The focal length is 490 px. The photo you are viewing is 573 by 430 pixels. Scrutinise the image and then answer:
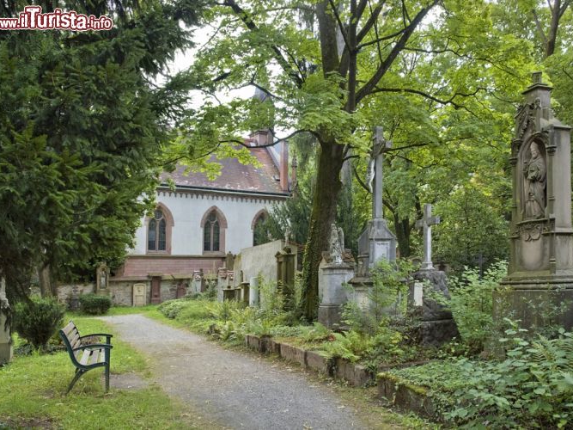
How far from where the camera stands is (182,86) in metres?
5.79

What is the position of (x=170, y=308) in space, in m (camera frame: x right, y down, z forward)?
(-4.67, 3.76, 19.83)

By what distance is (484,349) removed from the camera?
5.88m

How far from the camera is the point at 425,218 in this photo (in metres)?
12.6

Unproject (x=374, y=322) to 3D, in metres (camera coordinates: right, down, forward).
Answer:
(1.35, 1.65, 7.50)

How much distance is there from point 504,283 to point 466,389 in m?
2.25

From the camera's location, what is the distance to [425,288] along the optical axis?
7042mm

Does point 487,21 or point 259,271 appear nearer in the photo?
point 487,21

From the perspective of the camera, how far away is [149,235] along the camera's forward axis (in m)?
30.6

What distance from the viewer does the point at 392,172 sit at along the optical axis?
19.7 m

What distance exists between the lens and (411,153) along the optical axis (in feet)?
45.4

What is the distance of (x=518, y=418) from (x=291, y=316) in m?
7.64

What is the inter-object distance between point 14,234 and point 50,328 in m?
6.84

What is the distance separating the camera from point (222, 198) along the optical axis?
32644 mm

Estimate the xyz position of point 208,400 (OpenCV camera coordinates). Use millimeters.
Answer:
(-999, 2367, 6290)

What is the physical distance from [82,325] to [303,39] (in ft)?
38.5

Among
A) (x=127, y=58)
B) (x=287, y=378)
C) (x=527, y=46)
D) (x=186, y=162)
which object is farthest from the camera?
(x=186, y=162)

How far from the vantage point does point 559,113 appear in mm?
17909

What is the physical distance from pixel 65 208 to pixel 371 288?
546 cm

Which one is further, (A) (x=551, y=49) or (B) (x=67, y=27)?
(A) (x=551, y=49)

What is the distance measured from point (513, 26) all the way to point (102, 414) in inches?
842

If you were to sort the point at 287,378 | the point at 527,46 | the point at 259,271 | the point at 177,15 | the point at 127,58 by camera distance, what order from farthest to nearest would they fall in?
the point at 259,271, the point at 527,46, the point at 287,378, the point at 177,15, the point at 127,58

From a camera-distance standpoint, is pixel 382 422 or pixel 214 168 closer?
pixel 382 422
